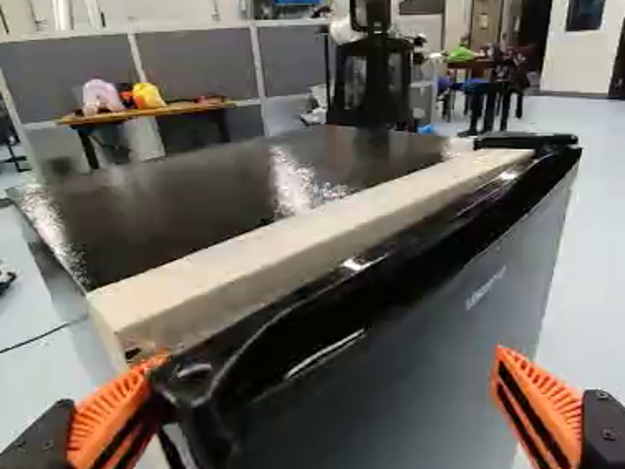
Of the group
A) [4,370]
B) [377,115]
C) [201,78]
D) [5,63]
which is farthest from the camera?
[201,78]

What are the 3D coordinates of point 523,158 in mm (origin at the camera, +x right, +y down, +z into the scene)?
(201, -72, 374)

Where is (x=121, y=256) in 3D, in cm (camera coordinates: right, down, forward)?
(-11.3, 1.4, 24.2)

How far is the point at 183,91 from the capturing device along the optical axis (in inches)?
110.45

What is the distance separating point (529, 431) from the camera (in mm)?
136

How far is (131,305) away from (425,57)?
292.1 centimetres

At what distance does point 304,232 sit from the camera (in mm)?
249

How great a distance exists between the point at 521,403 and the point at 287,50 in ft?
10.58

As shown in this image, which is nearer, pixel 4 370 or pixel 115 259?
pixel 115 259

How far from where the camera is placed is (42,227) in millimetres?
300

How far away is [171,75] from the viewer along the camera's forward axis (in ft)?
8.91

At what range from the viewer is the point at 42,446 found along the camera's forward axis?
0.11m

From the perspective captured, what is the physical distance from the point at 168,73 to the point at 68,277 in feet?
9.15

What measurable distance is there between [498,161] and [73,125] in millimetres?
2434

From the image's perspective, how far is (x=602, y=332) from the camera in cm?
126.7

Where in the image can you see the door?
[368,439]

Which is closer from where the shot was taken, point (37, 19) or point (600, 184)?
point (600, 184)

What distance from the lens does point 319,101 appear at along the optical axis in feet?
8.61
